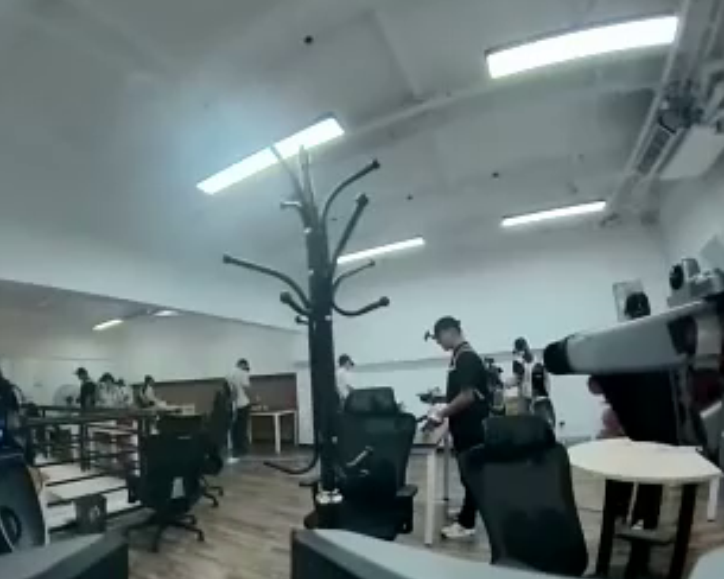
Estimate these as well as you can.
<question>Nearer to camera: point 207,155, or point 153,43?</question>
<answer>point 153,43</answer>
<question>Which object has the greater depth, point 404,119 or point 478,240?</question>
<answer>point 478,240</answer>
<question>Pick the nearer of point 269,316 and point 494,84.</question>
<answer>point 494,84</answer>
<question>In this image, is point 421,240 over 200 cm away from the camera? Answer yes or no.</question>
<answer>Yes</answer>
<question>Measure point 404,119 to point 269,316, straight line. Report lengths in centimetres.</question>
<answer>317</answer>
